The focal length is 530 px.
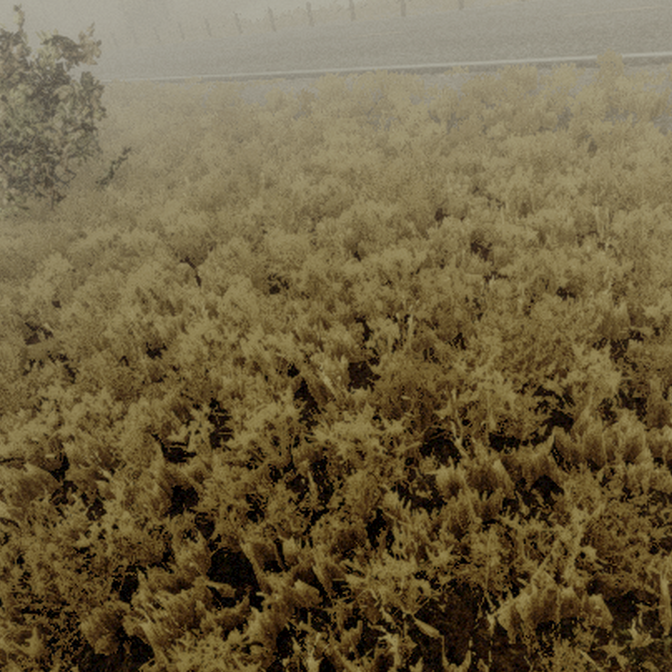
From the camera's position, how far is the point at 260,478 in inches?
165

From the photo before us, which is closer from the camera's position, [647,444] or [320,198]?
[647,444]

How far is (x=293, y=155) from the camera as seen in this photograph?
9.96 metres

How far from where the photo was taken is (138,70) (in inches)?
930

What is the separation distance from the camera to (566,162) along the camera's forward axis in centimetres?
738

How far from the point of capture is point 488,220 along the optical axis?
6.65m

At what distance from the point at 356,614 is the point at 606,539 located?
5.18 feet

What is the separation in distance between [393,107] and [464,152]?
386cm

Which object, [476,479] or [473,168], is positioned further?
[473,168]

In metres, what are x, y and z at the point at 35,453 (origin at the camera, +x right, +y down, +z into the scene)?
(-2.66, 1.05, 4.66)

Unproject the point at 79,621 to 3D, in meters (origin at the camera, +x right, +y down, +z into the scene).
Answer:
(-1.65, 1.84, 3.34)

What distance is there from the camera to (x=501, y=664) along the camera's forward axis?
293 centimetres

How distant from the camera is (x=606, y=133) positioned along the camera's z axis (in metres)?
7.44

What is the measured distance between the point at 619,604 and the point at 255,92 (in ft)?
52.9

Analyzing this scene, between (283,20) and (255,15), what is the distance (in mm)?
14244

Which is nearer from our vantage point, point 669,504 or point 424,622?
point 424,622

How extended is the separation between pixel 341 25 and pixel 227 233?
1820cm

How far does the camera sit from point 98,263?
25.4ft

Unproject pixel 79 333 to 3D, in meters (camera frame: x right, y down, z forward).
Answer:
(-2.91, -0.02, 6.02)

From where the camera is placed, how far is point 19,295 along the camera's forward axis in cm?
747

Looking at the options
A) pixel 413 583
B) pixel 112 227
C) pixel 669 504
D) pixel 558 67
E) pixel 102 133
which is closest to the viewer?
pixel 413 583

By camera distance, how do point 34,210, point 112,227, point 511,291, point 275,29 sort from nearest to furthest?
point 511,291
point 112,227
point 34,210
point 275,29
